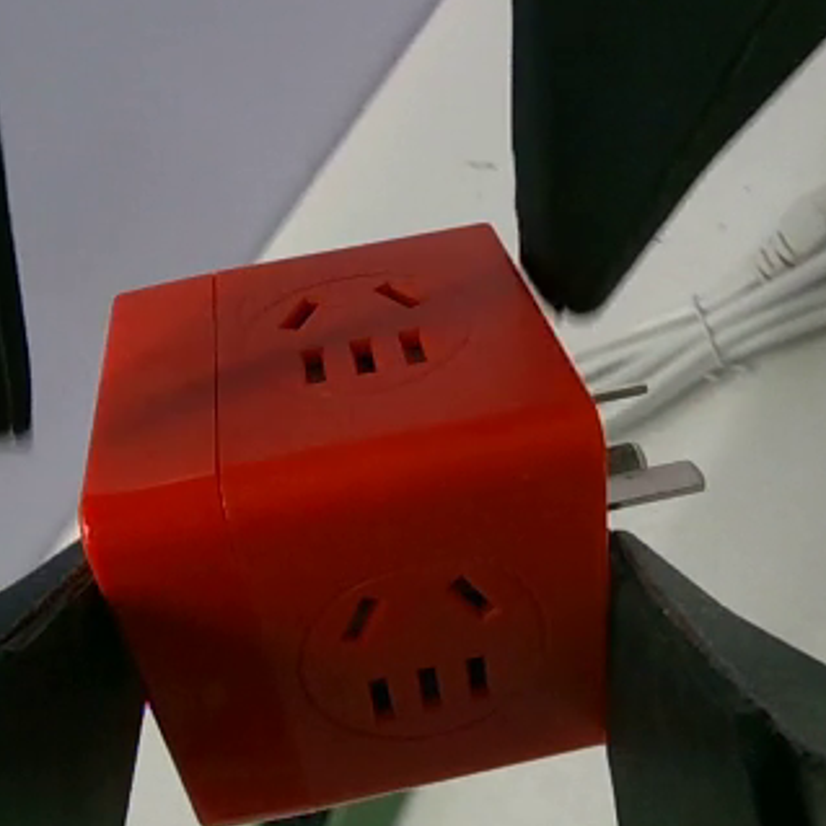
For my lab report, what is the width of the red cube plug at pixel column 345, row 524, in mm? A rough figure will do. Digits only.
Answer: 57
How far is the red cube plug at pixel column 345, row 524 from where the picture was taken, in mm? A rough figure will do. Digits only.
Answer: 111
